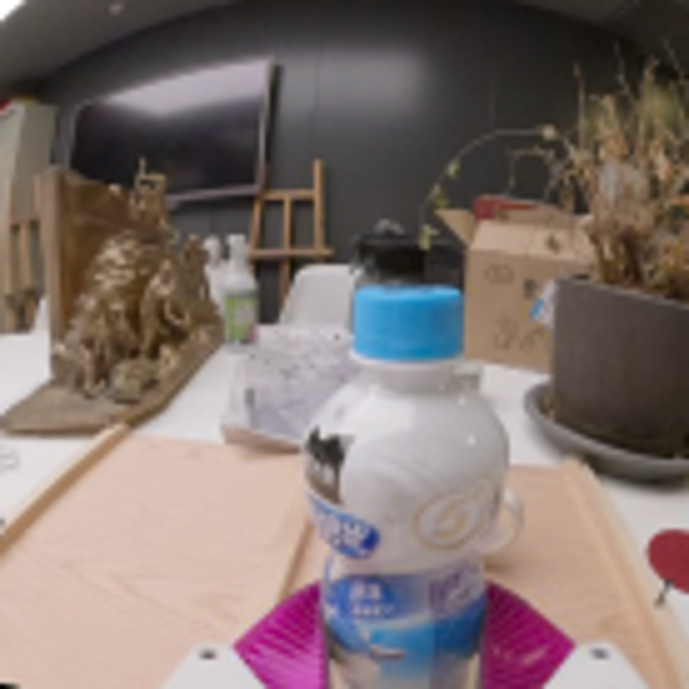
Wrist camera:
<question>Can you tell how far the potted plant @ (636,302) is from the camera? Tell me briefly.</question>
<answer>I'd estimate 37.0 centimeters.</answer>
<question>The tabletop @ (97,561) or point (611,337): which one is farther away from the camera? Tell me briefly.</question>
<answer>I'd go with point (611,337).</answer>
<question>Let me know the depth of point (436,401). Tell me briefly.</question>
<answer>It's 9.7 centimeters away.</answer>
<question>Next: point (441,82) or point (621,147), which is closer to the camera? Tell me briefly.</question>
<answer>Point (621,147) sits closer.</answer>
